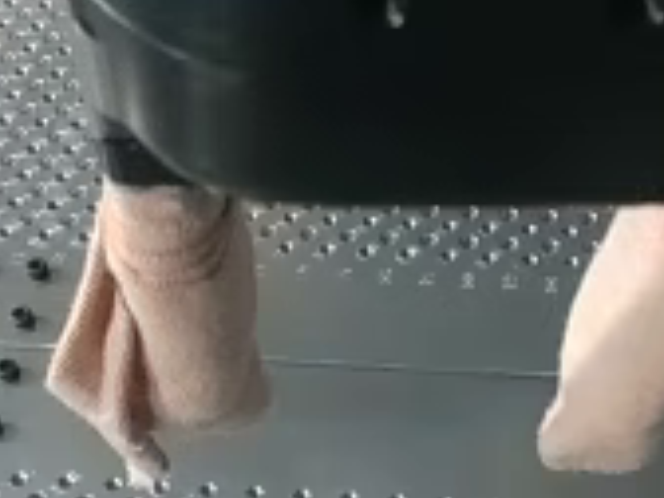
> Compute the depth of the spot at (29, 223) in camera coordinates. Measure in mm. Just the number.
604
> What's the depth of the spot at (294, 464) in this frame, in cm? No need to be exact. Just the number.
51
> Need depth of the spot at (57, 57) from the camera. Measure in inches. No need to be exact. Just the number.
27
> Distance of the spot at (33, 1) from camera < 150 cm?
Yes
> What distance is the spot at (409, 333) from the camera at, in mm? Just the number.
554
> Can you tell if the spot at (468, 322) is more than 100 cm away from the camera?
No
